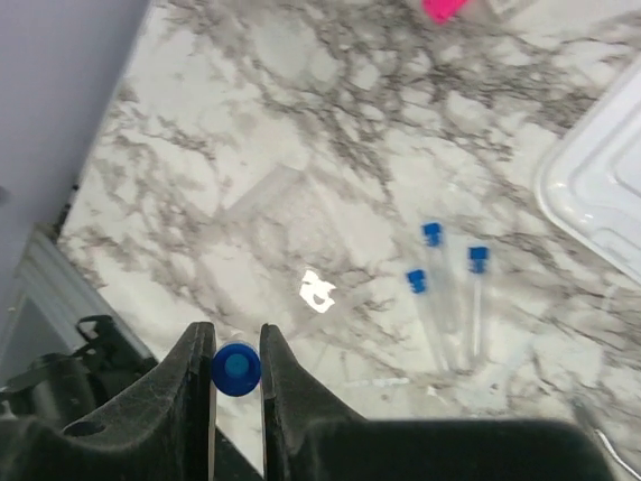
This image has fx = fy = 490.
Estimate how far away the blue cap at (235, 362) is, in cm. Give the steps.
Physical size ≈ 1.3 cm
Opposite edges: (235, 342), (235, 396)
Size in pixels = 396 - 342 = 54 px
Depth = focal length * physical size / size in pixels = 490 * 1.3 / 54 = 11.8 cm
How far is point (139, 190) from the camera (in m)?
0.565
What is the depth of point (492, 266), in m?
0.352
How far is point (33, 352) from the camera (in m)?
0.696
